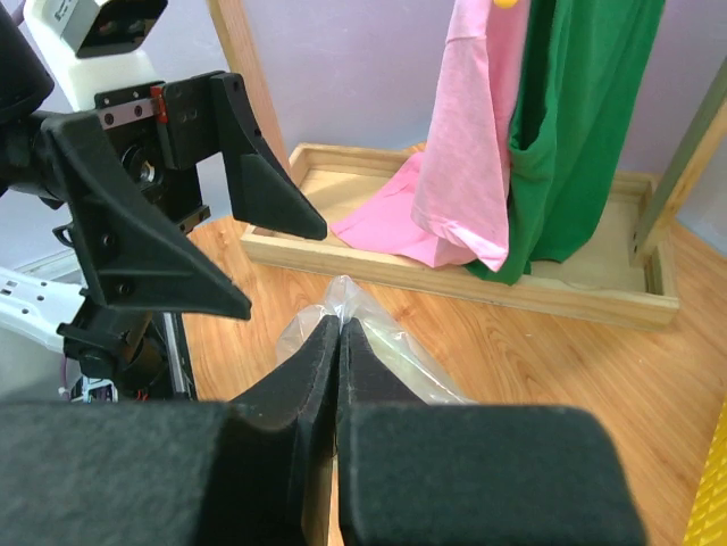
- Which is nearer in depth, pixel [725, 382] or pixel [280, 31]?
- Pixel [725, 382]
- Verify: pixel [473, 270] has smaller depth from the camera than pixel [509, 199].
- No
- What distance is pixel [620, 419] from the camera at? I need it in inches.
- 18.7 inches
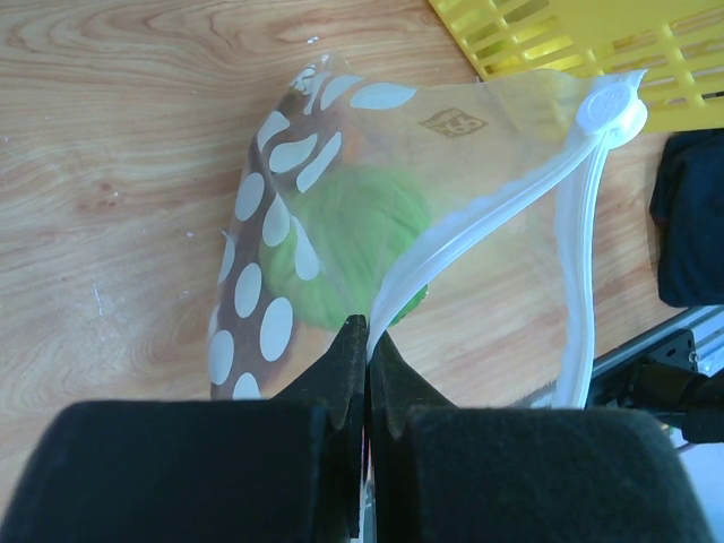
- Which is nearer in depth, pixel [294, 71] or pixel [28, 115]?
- Pixel [28, 115]
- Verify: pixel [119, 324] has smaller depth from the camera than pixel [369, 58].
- Yes
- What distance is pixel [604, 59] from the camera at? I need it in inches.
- 10.9 inches
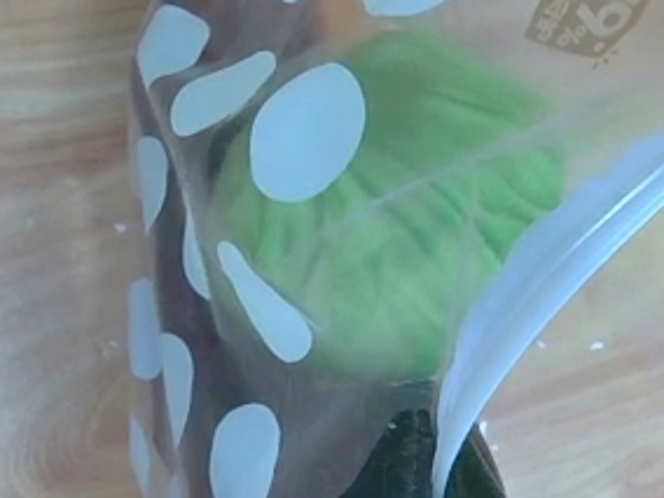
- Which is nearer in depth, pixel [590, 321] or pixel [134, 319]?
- Pixel [134, 319]
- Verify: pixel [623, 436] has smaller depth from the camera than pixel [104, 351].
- No
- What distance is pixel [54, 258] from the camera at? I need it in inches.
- 12.6 inches
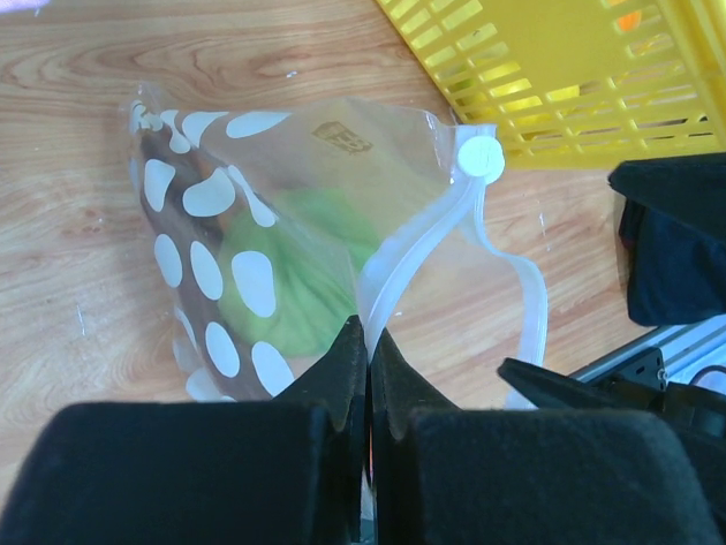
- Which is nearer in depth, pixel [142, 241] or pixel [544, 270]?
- Pixel [142, 241]
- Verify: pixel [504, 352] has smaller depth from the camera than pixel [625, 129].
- No
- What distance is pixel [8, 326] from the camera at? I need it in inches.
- 11.4 inches
